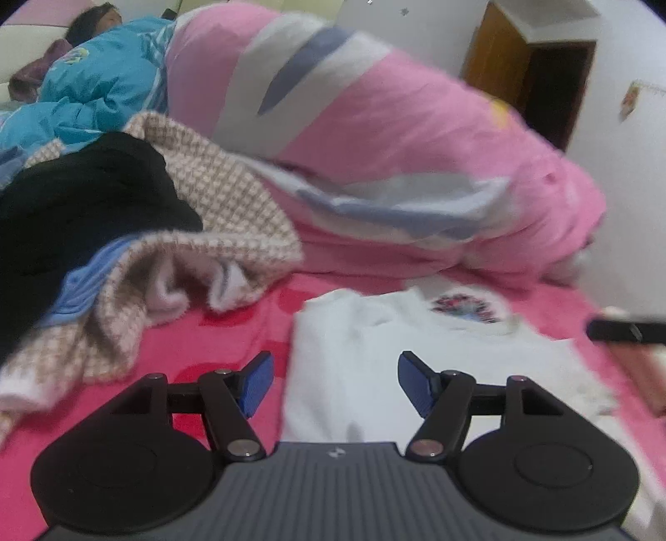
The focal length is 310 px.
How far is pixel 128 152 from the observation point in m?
0.214

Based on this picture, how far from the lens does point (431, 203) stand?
0.342m

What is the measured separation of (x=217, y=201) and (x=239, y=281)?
0.101 meters

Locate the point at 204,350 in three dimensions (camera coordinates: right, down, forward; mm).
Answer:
(-107, 55, 236)

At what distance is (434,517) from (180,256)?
25.5 cm

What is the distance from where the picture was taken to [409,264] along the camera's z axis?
0.439m

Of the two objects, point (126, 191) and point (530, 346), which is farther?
point (530, 346)

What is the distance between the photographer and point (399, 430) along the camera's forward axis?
216 mm

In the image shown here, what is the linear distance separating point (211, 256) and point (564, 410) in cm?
26.0

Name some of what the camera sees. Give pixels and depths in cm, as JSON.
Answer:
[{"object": "white cotton sweatshirt", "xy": [374, 366], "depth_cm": 27.1}, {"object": "rolled pink quilt", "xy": [417, 166], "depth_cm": 32.2}, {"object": "beige checked knit", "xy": [217, 207], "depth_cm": 30.8}, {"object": "black garment", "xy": [83, 207], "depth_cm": 16.5}]

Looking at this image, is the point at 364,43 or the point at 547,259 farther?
the point at 547,259

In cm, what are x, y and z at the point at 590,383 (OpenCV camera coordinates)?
(38.0, 14.9, 32.6)

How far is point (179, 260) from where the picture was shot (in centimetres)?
24.2

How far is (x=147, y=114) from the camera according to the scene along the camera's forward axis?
0.872 feet

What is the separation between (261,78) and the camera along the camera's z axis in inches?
11.40

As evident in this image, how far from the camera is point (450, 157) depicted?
1.056 feet

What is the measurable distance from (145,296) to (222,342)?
81 mm

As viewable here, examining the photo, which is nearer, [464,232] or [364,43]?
[364,43]
